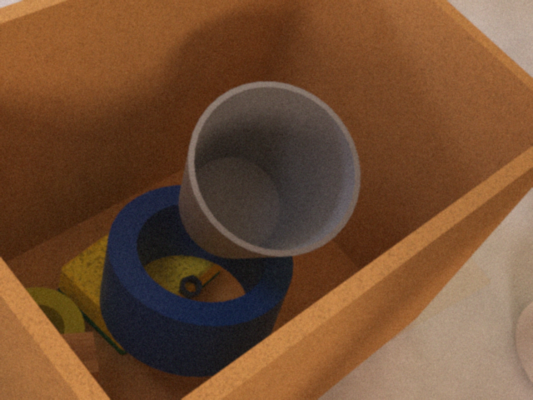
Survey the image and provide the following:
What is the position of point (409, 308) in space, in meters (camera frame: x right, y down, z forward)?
(0.088, 0.067, 0.533)

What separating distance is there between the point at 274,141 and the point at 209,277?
0.432 ft

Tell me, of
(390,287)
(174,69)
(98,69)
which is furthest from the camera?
(174,69)

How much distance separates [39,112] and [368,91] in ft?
0.681

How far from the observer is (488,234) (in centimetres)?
52.5

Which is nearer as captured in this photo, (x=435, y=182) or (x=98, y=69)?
(x=98, y=69)

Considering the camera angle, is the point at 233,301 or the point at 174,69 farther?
the point at 174,69

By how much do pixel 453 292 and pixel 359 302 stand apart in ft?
0.997

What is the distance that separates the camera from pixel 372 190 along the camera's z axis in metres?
0.584

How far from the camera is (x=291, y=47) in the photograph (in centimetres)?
58.1

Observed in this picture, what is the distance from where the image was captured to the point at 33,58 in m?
0.415

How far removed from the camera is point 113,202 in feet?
1.965

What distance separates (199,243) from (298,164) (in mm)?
72

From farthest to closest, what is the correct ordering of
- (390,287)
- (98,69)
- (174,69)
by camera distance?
(174,69), (98,69), (390,287)

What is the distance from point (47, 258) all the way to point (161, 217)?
0.097 metres

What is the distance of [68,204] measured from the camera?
21.85 inches

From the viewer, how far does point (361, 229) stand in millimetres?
610

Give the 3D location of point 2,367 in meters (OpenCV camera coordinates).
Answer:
(-0.106, 0.067, 0.346)

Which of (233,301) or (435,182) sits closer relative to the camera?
(233,301)

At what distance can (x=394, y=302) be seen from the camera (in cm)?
45.0

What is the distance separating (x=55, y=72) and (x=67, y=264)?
0.466ft

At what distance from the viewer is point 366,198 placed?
1.941 feet

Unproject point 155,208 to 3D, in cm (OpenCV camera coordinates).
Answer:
(-6.6, 0.5, 51.1)
